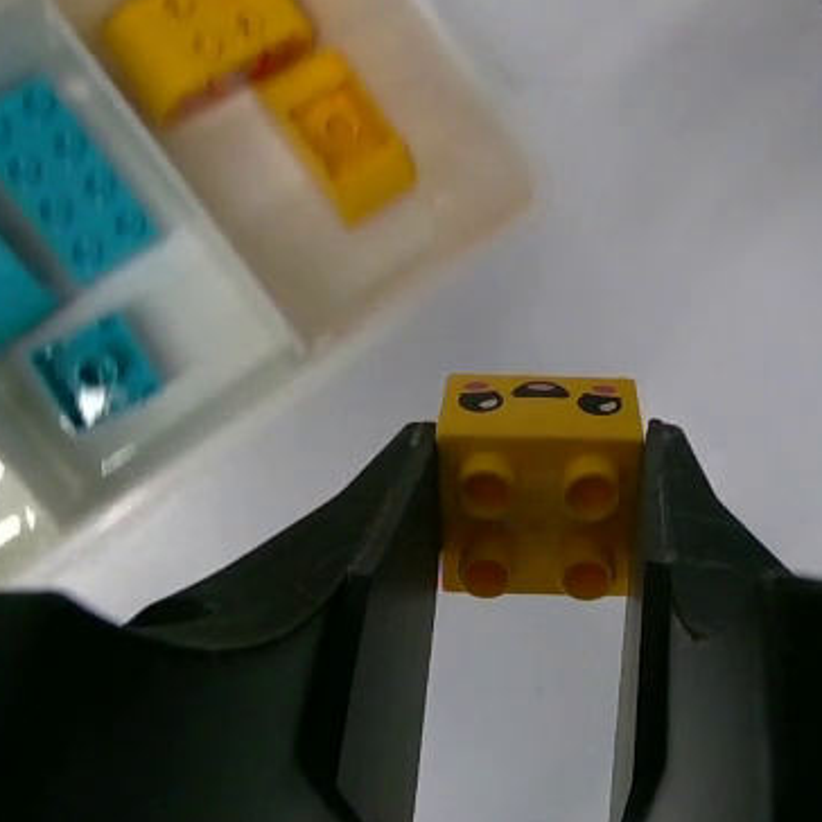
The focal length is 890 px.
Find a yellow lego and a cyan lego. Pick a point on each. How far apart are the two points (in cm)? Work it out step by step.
Yellow lego: at (222, 21), depth ~ 29.1 cm
Cyan lego: at (28, 134), depth ~ 28.6 cm
Offset in the image plane ~ 7.3 cm
Depth offset = 29.1 - 28.6 = 0.5 cm
Total distance = sqrt(offset in the image plane**2 + depth offset**2) = sqrt(7.3**2 + 0.5**2) = 7.3 cm
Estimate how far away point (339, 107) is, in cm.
32.3
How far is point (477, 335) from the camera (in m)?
0.37
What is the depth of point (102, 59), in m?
0.30
